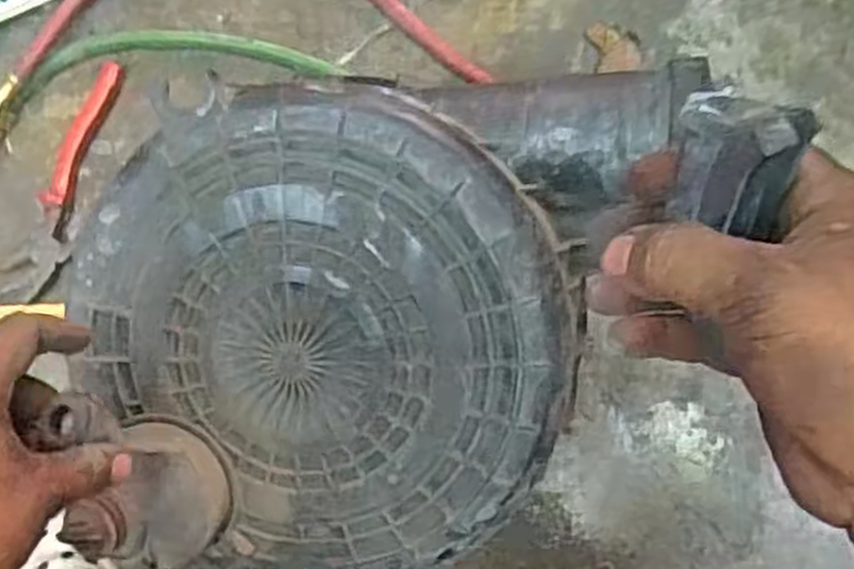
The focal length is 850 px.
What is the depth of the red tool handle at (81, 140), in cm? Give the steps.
Edges: (118, 61), (52, 238)
True span ≈ 15.2 cm
Apparent span = √((118 - 52)² + (238 - 61)²) = 189 px
Distance from the camera = focal length · true span / apparent span = 850 · 15.2 / 189 = 68.4 cm
